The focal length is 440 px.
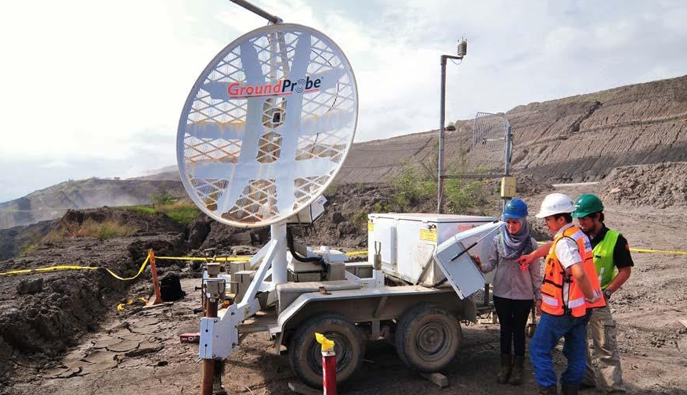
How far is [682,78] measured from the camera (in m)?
36.4

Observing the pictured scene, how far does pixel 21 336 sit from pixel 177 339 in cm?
200

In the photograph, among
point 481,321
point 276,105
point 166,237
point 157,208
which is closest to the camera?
point 276,105

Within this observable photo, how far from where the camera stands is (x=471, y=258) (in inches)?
196

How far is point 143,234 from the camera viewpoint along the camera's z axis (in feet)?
61.4

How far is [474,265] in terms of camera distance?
498 cm

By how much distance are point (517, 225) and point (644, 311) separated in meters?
4.38

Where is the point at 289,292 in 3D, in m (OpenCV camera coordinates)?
(-0.61, 1.09, 5.00)

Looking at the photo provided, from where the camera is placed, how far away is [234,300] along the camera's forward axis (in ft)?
18.7

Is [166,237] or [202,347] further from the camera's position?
[166,237]

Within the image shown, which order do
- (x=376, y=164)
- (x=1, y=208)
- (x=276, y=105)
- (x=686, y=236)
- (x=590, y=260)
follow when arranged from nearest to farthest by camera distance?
(x=590, y=260) < (x=276, y=105) < (x=686, y=236) < (x=376, y=164) < (x=1, y=208)

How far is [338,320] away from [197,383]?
6.50 feet

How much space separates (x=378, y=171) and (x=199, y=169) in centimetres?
4376

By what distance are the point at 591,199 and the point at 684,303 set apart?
5.05 metres

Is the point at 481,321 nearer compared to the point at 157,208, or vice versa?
the point at 481,321

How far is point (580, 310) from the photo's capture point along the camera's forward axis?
377 centimetres

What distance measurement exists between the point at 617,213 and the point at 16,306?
812 inches

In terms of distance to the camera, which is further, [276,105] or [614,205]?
[614,205]

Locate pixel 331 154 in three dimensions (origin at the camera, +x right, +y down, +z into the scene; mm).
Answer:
(-144, -542, 5507)

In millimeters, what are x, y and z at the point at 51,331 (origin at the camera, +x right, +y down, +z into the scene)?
(-4309, 1980, 6611)

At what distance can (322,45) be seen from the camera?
5679 mm

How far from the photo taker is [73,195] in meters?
66.0

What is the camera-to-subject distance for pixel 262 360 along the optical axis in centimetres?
593
